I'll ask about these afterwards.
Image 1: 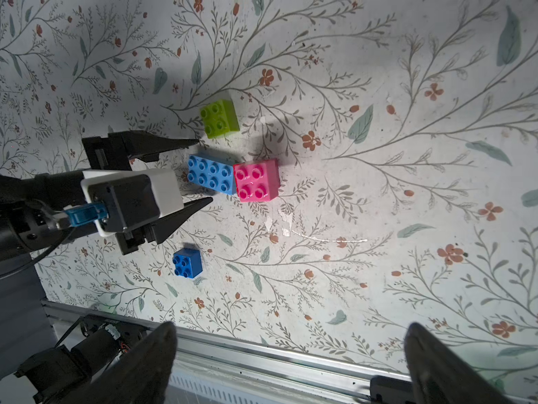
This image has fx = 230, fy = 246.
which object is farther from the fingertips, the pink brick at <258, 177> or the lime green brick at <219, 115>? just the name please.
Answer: The lime green brick
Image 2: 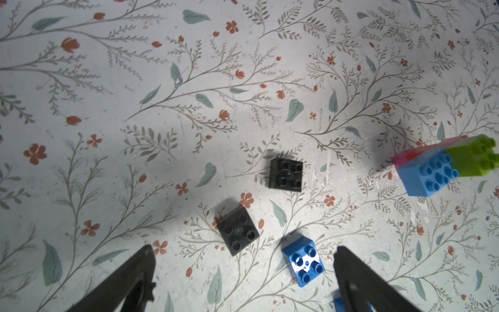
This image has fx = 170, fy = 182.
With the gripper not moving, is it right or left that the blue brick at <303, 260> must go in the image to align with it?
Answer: Left
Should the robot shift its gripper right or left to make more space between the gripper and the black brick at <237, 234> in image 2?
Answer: Right
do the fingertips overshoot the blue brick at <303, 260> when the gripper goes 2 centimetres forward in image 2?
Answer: No
